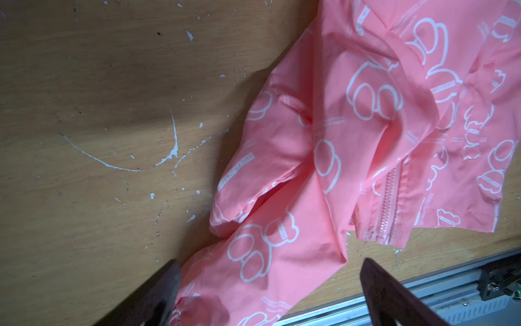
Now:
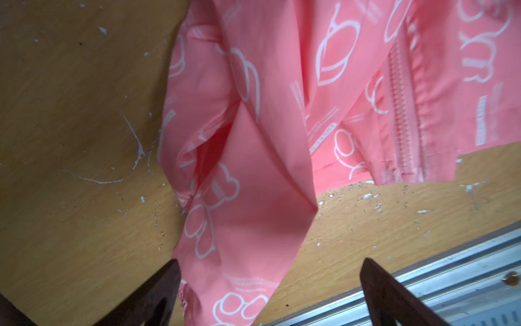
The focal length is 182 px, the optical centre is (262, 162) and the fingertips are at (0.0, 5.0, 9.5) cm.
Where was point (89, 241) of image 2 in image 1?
[55, 221]
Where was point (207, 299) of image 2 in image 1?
[238, 315]
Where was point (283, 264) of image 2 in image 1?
[303, 293]
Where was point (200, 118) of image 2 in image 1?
[275, 169]
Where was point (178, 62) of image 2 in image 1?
[259, 110]
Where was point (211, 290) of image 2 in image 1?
[245, 309]
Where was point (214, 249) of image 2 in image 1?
[261, 276]
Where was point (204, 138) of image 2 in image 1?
[274, 185]
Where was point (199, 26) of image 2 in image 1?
[290, 96]
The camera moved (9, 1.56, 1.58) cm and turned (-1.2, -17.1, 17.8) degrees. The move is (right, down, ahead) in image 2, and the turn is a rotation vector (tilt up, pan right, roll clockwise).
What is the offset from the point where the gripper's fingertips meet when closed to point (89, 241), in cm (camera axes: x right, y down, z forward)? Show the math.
In image 1: (55, 221)
Lens distortion: small
Corrected for the turn = (55, 221) rotated by (1.2, 17.1, -17.8) degrees = (170, 245)
Parallax in x = 170 - 89 = 81 px
Pixels from centre = 170 - 262 = -92 px
Depth = (focal length * move right - pixels from centre * move ahead) / parallax = (182 * 9 - (-92) * 1.58) / 81 = (1638 - (-145.36)) / 81 = 1783.36 / 81 = 22.0 cm
Right of the camera ~ -20.9 cm
Down from the camera ~ 8.9 cm
From the fingertips = (right, down, depth) - fingertips = (-20.9, 8.9, 22.0) - (0.0, 5.0, 9.5) = (-20.9, 3.9, 12.5) cm
If I closed now, would that point be between the fingertips? no
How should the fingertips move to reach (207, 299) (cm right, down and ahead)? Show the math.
In image 1: (238, 315)
Lens distortion: small
Corrected for the turn = (238, 315) rotated by (1.2, 17.1, -17.8) degrees = (341, 307)
Parallax in x = 341 - 207 = 134 px
Pixels from centre = 341 - 262 = 79 px
Depth = (focal length * move right - pixels from centre * move ahead) / parallax = (182 * 9 - 79 * 1.58) / 134 = (1638 - 124.82) / 134 = 1513.18 / 134 = 11.3 cm
Right of the camera ~ -3.4 cm
Down from the camera ~ 8.0 cm
From the fingertips = (right, down, depth) - fingertips = (-3.4, 8.0, 11.3) - (0.0, 5.0, 9.5) = (-3.4, 3.0, 1.8) cm
If I closed now, would that point be between the fingertips? no
